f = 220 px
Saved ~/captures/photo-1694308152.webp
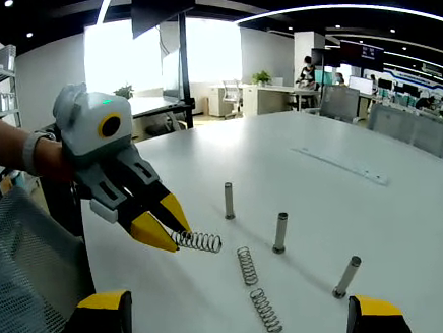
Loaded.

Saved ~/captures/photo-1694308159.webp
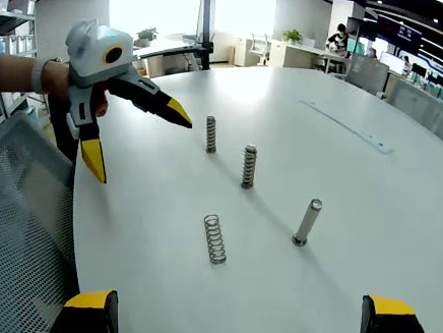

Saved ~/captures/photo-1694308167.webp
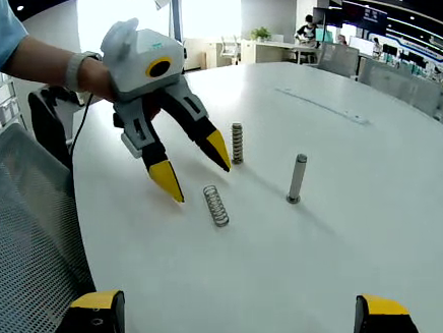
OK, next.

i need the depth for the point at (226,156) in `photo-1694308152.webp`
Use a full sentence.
Looking through the camera, the point at (226,156) in `photo-1694308152.webp` is about 58 centimetres away.

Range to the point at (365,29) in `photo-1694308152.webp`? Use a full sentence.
In camera coordinates, the point at (365,29) in `photo-1694308152.webp` has a depth of 356 centimetres.

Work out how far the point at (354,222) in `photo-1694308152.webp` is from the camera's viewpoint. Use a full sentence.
The camera sees the point at (354,222) in `photo-1694308152.webp` at a depth of 30 centimetres.

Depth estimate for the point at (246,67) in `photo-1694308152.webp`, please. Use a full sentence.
Looking through the camera, the point at (246,67) in `photo-1694308152.webp` is about 496 centimetres away.

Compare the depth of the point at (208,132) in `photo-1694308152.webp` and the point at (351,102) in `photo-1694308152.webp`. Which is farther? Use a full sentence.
Between the point at (208,132) in `photo-1694308152.webp` and the point at (351,102) in `photo-1694308152.webp`, the greater distance from the camera belongs to the point at (351,102) in `photo-1694308152.webp`.

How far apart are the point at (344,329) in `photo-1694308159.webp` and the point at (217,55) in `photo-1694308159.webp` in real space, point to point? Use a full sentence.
Measured point to point, the point at (344,329) in `photo-1694308159.webp` and the point at (217,55) in `photo-1694308159.webp` are 512 centimetres apart.

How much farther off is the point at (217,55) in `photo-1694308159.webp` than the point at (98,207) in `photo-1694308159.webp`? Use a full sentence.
The front-to-back separation from the point at (98,207) in `photo-1694308159.webp` back to the point at (217,55) in `photo-1694308159.webp` is 424 centimetres.

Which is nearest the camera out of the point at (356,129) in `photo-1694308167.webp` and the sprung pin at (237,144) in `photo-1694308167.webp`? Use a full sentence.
Between the point at (356,129) in `photo-1694308167.webp` and the sprung pin at (237,144) in `photo-1694308167.webp`, the one closer to the camera is the sprung pin at (237,144) in `photo-1694308167.webp`.

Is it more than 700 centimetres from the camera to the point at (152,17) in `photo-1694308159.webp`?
no

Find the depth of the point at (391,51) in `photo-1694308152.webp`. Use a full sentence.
Measured from the camera, the point at (391,51) in `photo-1694308152.webp` is 376 centimetres away.

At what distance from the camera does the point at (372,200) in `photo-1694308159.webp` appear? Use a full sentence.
From the lens, the point at (372,200) in `photo-1694308159.webp` is about 26 centimetres away.

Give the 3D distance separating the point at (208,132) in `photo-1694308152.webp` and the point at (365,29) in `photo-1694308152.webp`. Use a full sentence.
In the real scene, the point at (208,132) in `photo-1694308152.webp` and the point at (365,29) in `photo-1694308152.webp` are separated by 546 centimetres, point to point.

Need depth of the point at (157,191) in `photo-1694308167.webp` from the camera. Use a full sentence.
Relative to the camera, the point at (157,191) in `photo-1694308167.webp` sits at a depth of 27 centimetres.

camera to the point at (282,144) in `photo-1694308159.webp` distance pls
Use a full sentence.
Along the camera's viewing axis, the point at (282,144) in `photo-1694308159.webp` is 37 centimetres out.

